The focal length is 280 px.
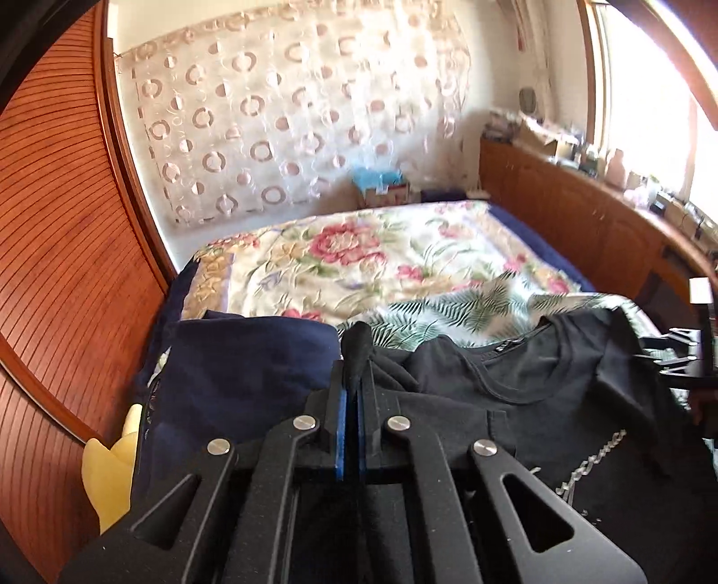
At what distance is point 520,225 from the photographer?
1087 millimetres

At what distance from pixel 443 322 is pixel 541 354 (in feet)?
1.222

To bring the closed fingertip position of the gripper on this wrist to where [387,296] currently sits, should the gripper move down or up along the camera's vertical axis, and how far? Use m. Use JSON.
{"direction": "up", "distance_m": 0.051}

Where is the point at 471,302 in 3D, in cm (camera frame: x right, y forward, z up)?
(31.4, 68.6, 0.1)

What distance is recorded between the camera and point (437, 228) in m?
1.078

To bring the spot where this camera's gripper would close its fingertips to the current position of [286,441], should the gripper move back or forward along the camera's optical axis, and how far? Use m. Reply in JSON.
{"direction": "back", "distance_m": 0.064}

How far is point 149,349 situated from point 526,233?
4.836ft

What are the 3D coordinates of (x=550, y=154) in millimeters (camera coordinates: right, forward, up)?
(1175, 1158, 876)

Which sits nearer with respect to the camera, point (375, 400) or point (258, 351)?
point (375, 400)

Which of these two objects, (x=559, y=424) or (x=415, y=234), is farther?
(x=415, y=234)

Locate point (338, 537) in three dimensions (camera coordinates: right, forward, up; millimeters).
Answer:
(-8, 115, -132)

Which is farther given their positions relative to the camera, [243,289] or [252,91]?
[252,91]

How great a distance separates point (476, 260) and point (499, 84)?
1.729 metres

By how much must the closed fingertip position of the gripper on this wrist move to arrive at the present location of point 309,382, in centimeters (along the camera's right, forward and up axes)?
(-3.0, 5.9, -2.2)

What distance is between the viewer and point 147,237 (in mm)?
820

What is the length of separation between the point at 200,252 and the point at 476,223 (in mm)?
1206

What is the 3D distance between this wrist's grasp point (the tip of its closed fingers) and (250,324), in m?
0.106

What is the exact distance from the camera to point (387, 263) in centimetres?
91.7

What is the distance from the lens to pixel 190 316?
752 mm

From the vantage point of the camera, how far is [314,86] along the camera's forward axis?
131.5 cm

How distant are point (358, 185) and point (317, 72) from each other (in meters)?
0.817

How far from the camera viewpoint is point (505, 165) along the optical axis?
5.157 ft

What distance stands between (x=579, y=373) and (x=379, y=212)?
1.092 meters

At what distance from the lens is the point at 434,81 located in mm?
1374

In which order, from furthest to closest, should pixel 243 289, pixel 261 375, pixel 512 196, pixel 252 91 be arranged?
pixel 512 196 > pixel 252 91 > pixel 243 289 > pixel 261 375

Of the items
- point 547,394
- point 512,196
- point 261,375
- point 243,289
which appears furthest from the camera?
point 512,196

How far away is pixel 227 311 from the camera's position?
2.564 feet
